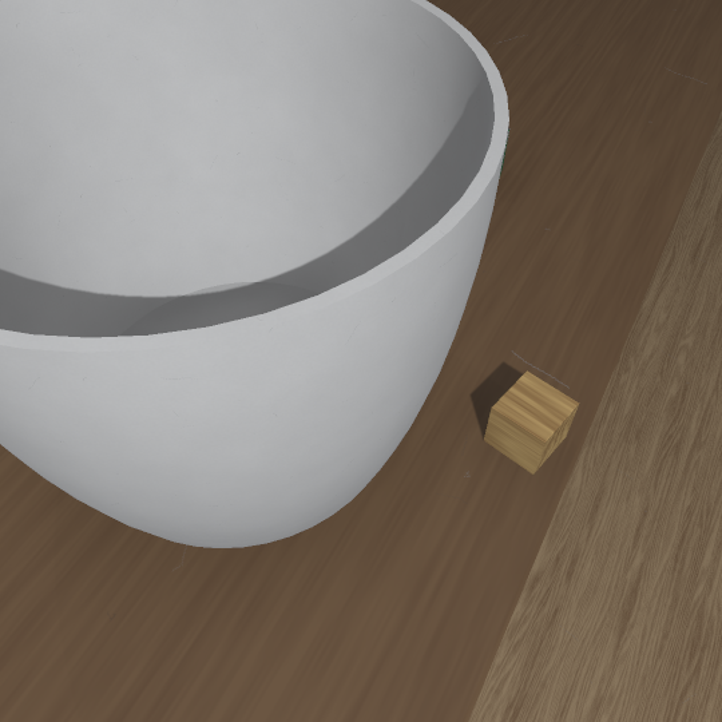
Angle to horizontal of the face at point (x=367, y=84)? 87°
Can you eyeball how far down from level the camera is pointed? 51°
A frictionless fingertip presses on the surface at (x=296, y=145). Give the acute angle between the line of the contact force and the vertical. 81°
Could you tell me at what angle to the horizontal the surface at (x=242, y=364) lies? 89°
